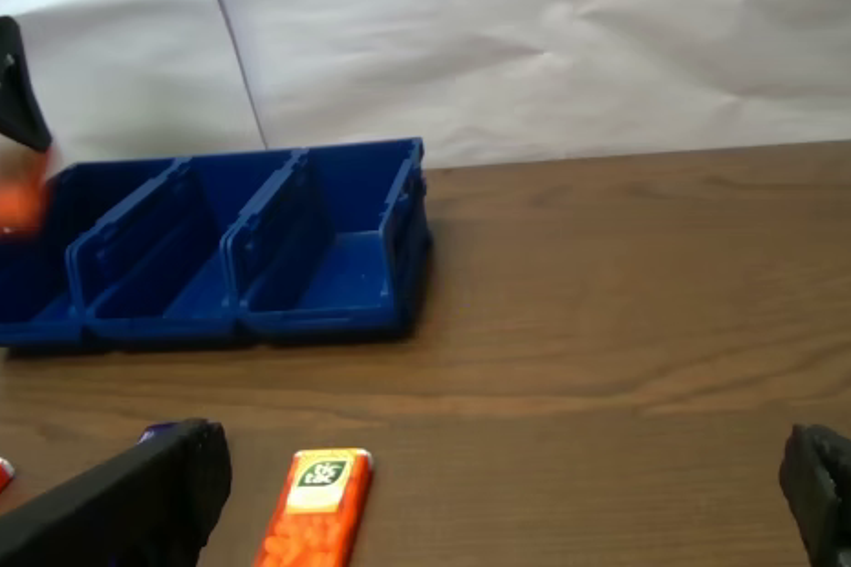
What forward distance along the gripper's pointing direction separates the fingertips from the blue tray seen at (264, 246)?
Answer:
Approx. 10.4 inches.
My fingers vs the blue tray seen at (264, 246): how far apart, left to right?
Answer:
Left by 6.5 inches.
